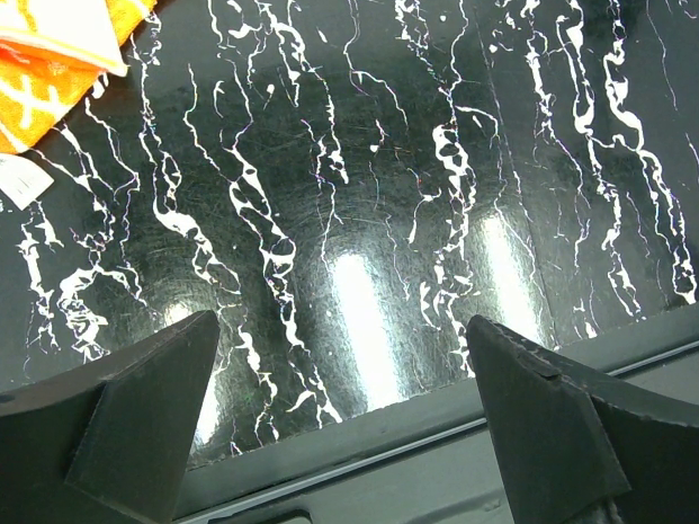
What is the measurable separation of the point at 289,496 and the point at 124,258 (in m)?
0.21

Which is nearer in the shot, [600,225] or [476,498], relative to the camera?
[476,498]

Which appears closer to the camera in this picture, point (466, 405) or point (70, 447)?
point (70, 447)

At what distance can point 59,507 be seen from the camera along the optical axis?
0.07 m

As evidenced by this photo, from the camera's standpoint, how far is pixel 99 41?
0.984 ft

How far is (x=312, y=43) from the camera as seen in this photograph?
34.1cm

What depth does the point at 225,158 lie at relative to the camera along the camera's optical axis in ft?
1.07

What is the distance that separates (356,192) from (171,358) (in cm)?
24.9

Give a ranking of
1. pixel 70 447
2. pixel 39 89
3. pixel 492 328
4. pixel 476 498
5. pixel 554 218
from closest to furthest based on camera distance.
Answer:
pixel 70 447, pixel 492 328, pixel 39 89, pixel 476 498, pixel 554 218

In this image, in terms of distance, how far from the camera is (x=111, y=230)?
309 mm

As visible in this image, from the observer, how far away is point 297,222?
33.2 cm

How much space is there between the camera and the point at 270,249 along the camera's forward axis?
1.074ft

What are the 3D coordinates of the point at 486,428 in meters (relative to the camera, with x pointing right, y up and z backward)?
(0.111, -0.134, -0.350)

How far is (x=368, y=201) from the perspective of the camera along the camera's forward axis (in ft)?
1.12

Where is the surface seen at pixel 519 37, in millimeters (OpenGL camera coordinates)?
(144, 190, -372)

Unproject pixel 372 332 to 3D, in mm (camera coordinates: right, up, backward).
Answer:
(17, -55, -338)

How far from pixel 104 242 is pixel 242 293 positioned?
0.337 feet

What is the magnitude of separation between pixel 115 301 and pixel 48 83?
0.15m

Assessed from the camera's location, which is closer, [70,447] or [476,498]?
[70,447]

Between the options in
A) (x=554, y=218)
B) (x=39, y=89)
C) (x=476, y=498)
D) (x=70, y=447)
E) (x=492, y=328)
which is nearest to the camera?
(x=70, y=447)

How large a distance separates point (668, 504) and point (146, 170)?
0.33 m

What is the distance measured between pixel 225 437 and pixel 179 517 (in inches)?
2.68

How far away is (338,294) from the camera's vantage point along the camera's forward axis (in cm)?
33.5
